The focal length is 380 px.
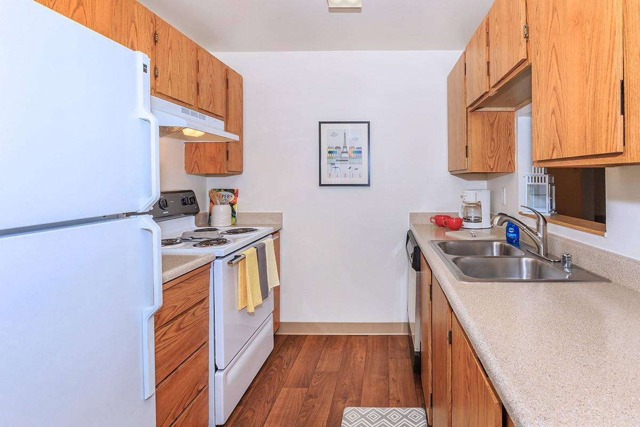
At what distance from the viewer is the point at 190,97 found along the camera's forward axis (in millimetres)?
2357

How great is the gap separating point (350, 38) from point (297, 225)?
153 centimetres

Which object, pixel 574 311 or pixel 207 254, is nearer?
pixel 574 311

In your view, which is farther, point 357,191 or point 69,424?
point 357,191

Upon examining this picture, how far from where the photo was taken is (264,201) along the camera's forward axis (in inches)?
127

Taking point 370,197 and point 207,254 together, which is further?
point 370,197

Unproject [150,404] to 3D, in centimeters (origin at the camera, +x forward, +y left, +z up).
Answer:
(126, 57, -64)

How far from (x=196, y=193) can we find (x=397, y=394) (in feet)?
6.82

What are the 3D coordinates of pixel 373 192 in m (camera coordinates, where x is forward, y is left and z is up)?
(3.16, -0.45, 0.18)

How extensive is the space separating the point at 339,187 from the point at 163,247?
5.18ft

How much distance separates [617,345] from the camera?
800mm

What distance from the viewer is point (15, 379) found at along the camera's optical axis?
2.52 feet

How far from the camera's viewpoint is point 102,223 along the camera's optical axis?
1.02 m

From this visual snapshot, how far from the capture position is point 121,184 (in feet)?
3.55

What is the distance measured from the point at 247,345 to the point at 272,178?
1429 millimetres

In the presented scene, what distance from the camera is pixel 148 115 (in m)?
1.18

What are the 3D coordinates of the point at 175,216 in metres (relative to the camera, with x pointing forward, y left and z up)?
(2.57, 0.99, -0.02)

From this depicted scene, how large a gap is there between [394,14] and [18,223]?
7.86ft

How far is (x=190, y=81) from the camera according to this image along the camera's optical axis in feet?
7.72

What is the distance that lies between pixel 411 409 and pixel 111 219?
1.86 meters

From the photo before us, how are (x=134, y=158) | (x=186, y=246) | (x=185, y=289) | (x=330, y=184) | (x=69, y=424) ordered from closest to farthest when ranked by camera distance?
(x=69, y=424) → (x=134, y=158) → (x=185, y=289) → (x=186, y=246) → (x=330, y=184)

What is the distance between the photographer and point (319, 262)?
322 cm

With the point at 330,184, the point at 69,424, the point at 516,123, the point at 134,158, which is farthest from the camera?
the point at 330,184
